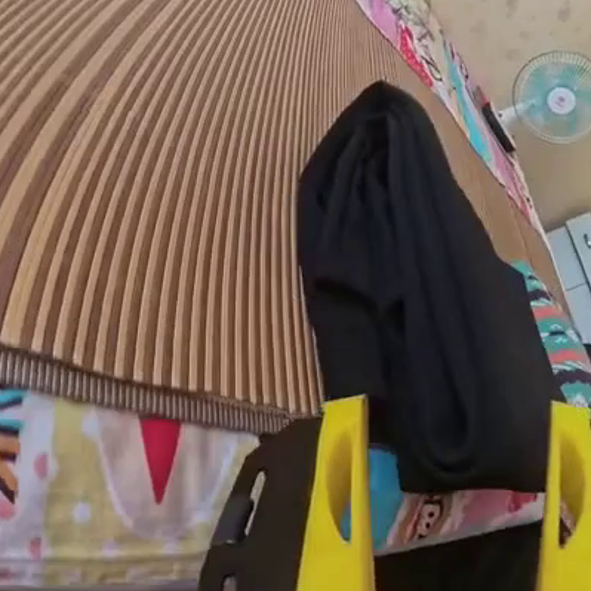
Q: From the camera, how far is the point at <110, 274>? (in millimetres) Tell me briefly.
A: Estimated at 202 millimeters.
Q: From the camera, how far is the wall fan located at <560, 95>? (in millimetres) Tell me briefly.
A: Estimated at 1403 millimeters.
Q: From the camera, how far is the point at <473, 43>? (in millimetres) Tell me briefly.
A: Estimated at 1547 millimeters.
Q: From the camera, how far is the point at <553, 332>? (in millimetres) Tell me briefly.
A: Estimated at 682 millimeters.
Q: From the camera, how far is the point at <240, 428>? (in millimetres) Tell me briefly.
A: Estimated at 219 millimeters.
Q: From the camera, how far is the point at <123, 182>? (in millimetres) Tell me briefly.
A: Estimated at 230 millimeters.
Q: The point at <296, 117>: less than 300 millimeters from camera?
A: no
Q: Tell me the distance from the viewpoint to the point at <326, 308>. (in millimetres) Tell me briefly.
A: About 285 millimeters.
